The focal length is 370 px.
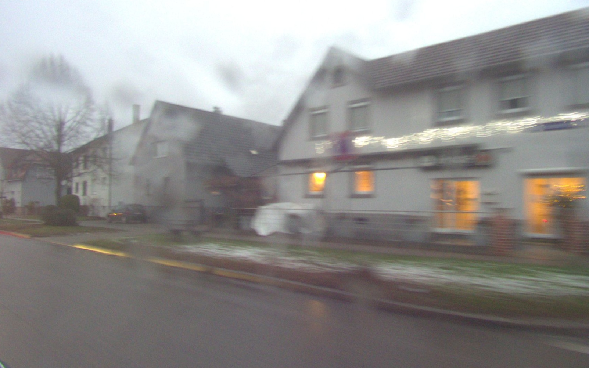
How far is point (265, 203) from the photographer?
1998cm

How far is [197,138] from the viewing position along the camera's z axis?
90.0 feet

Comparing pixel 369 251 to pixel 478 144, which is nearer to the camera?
pixel 369 251

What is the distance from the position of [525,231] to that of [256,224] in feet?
35.0

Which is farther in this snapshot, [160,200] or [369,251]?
[160,200]

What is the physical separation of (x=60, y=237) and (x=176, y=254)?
1030 cm

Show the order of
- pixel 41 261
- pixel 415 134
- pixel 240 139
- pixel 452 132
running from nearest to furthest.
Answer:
pixel 41 261
pixel 452 132
pixel 415 134
pixel 240 139

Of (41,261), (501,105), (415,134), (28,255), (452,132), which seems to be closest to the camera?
(41,261)

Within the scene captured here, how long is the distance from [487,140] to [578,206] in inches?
163

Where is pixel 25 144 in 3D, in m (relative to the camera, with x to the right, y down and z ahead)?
(-15.22, -2.16, 21.13)

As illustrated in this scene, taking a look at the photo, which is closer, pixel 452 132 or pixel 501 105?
pixel 501 105

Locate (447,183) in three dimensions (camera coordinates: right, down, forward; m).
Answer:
(6.09, 0.00, 14.44)

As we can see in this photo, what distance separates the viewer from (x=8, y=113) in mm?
21894

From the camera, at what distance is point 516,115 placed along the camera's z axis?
13021mm

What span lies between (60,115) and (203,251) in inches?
750

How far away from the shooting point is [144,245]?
38.5ft

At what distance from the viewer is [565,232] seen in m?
10.6

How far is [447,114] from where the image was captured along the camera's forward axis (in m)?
14.6

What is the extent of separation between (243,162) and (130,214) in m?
8.85

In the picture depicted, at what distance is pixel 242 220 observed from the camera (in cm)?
1737

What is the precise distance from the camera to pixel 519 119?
12973 millimetres

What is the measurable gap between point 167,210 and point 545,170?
2302 cm

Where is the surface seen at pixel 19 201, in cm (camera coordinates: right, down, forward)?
(-3648, 233, 4929)
